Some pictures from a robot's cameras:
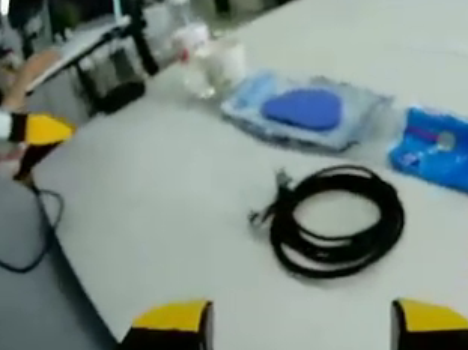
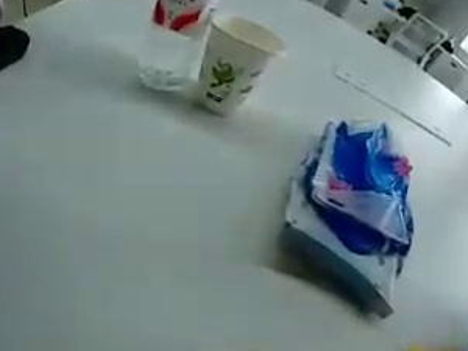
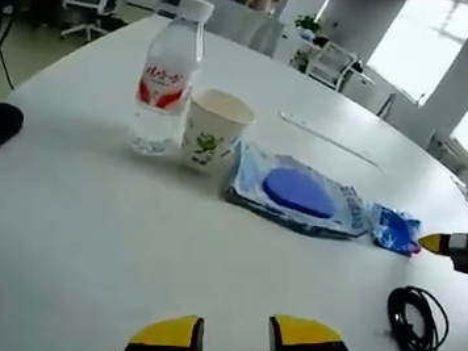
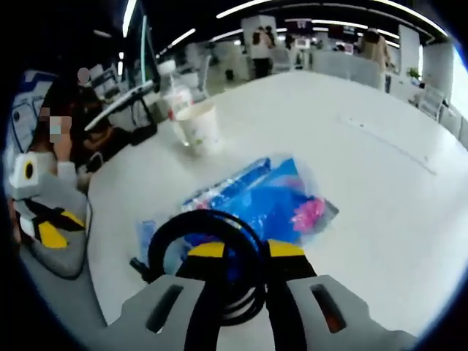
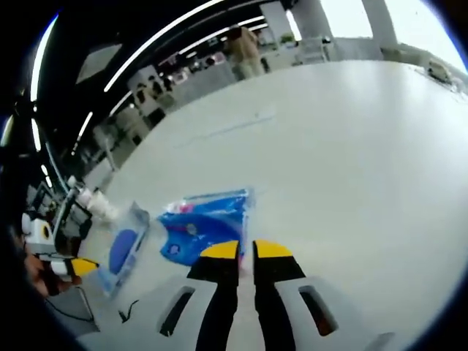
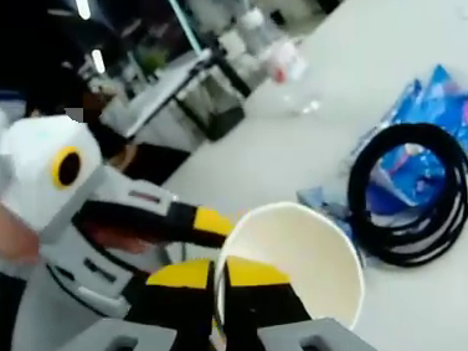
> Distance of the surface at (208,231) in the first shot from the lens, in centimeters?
about 28.6 cm
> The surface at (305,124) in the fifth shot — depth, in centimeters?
about 27.0 cm
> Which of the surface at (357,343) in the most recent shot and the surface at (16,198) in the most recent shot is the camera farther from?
the surface at (16,198) in the most recent shot
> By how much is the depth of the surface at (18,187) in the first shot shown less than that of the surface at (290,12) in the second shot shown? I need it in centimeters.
27.9 cm
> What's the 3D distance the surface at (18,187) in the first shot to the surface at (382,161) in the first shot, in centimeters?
about 53.0 cm
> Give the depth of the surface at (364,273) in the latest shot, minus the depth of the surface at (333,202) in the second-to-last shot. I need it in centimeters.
3.3 cm
